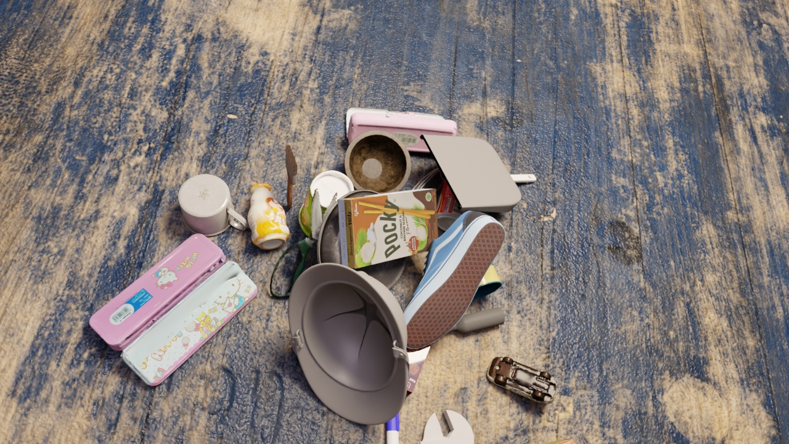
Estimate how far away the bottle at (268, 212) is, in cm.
94.5
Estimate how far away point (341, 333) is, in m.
0.781
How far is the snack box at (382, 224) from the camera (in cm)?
89.0
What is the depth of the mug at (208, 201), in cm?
92.8
